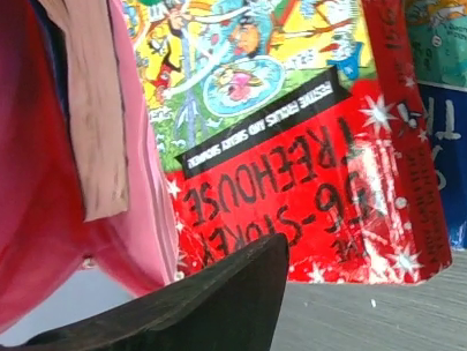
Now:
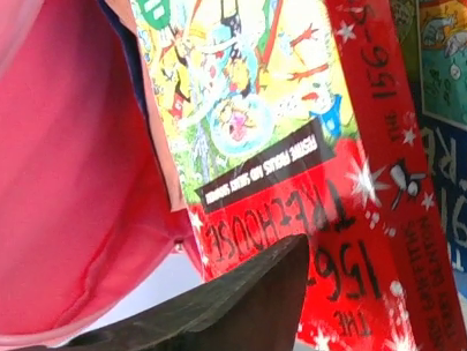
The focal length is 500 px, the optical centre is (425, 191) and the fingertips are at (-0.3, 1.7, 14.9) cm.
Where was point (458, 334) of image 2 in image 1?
[444, 247]
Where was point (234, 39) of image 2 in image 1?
[246, 7]
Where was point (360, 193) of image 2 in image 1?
[372, 124]
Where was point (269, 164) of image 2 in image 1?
[273, 117]
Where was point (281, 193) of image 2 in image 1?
[284, 141]
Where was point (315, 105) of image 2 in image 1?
[333, 55]
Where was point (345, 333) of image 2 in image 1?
[343, 259]
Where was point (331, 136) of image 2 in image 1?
[348, 79]
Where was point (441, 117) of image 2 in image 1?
[420, 81]
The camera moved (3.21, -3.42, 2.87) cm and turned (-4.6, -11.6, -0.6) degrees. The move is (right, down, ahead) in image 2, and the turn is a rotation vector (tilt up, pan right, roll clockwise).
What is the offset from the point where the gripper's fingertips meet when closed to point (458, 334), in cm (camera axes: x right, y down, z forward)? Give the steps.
In image 1: (444, 247)
Lens distortion: small
Without the rotation = (444, 247) rotated by (4.6, 11.6, 0.6) degrees = (547, 208)
Disparity in y = 208 - 334 = -126 px
Pixels from centre = 208 - 191 = 17 px
Depth = (focal length × move down - pixels from centre × move ahead) / disparity = (500 × (-3.42) - 17 × 2.87) / (-126) = (-1710 - 48.79) / (-126) = -1758.79 / (-126) = 14.0 cm
Right of the camera = (x - centre x) × depth / focal length = (458 - 425) × 14.0 / 500 = 0.9 cm
Down from the camera = (y - centre y) × depth / focal length = (334 - 191) × 14.0 / 500 = 4.0 cm
Offset = (right, down, depth) - fingertips = (0.9, 4.0, 14.0) - (-0.3, 1.7, 14.9) = (1.2, 2.3, -0.9) cm
If I closed now, would that point be between the fingertips? yes
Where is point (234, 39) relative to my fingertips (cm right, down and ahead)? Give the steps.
In image 1: (246, 7)
Lens distortion: small
Without the rotation = (246, 7) rotated by (4.6, 11.6, 0.6) degrees = (352, -31)
Disparity in x = 352 - 234 = 118 px
Pixels from centre = 352 - 425 = -73 px
Depth = (focal length × move right - pixels from centre × move ahead) / disparity = (500 × 3.21 - (-73) × 2.87) / 118 = (1605 - (-209.51)) / 118 = 1814.51 / 118 = 15.4 cm
Right of the camera = (x - centre x) × depth / focal length = (234 - 425) × 15.4 / 500 = -5.9 cm
Down from the camera = (y - centre y) × depth / focal length = (39 - 191) × 15.4 / 500 = -4.7 cm
Offset = (right, down, depth) - fingertips = (-5.9, -4.7, 15.4) - (-0.3, 1.7, 14.9) = (-5.6, -6.4, 0.5) cm
If I closed now, would that point be between the fingertips? no
